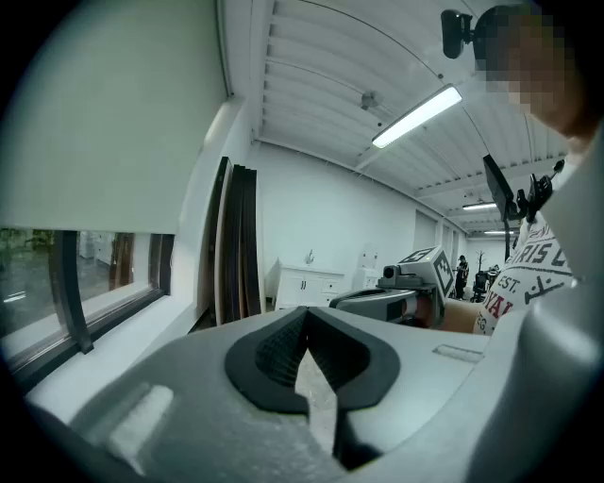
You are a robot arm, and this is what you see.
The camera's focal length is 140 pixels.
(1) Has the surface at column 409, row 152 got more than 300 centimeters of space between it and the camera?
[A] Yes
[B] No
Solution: B
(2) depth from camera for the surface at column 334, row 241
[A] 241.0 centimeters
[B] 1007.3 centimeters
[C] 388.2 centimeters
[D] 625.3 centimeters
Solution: A
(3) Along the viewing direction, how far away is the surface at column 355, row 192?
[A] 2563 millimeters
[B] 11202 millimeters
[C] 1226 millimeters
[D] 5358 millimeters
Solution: A
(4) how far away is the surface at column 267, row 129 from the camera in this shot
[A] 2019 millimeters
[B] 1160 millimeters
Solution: A
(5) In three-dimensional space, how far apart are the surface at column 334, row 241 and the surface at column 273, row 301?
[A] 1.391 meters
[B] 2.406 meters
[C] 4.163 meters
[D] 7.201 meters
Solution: A
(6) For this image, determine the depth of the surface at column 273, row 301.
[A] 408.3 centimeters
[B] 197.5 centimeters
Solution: B
